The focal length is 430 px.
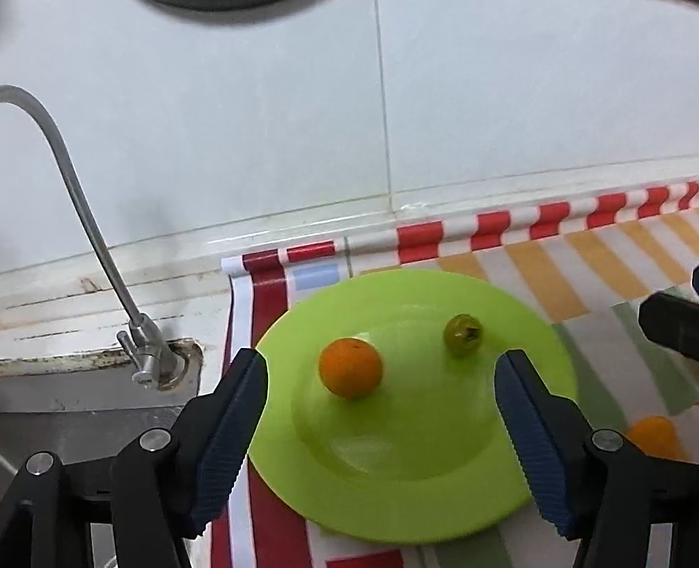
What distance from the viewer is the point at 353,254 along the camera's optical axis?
0.372 meters

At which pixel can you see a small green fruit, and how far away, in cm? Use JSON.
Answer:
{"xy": [463, 335], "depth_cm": 27.9}

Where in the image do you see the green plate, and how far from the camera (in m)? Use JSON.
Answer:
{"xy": [456, 505], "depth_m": 0.204}

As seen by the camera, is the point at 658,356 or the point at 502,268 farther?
the point at 502,268

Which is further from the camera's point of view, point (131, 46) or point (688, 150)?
point (688, 150)

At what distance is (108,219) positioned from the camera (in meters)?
0.343

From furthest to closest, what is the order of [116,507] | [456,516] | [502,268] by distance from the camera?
1. [502,268]
2. [456,516]
3. [116,507]

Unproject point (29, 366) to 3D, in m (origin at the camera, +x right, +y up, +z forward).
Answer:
(-0.329, -0.092, 0.344)

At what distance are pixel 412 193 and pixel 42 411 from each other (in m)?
0.404

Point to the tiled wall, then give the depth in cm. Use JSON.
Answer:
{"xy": [525, 88], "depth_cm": 31.7}

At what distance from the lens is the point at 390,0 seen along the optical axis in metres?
0.262

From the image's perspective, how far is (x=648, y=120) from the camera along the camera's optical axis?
1.138 ft

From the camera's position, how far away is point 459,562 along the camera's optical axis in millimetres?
187

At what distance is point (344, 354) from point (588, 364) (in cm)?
17.6

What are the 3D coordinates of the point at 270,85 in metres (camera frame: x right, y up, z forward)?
(-0.062, 0.148, 0.294)

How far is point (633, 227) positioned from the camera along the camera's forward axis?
0.384 meters

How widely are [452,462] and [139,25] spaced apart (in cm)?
36.5

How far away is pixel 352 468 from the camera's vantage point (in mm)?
238

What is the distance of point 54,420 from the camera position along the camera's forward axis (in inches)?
12.05

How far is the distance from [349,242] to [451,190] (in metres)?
0.106
